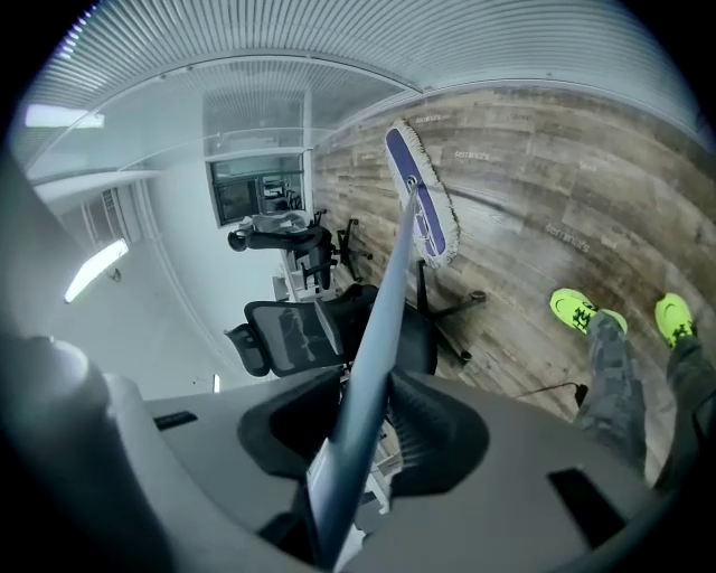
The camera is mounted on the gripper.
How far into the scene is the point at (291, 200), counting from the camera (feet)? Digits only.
11.6

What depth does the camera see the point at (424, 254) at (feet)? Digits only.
3.5

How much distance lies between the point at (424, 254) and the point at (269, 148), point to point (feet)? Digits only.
10.7

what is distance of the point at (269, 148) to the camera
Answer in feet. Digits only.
7.4

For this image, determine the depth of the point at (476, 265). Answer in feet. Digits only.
2.6

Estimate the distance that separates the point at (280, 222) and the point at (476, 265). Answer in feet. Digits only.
8.5

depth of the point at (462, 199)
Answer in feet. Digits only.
2.4

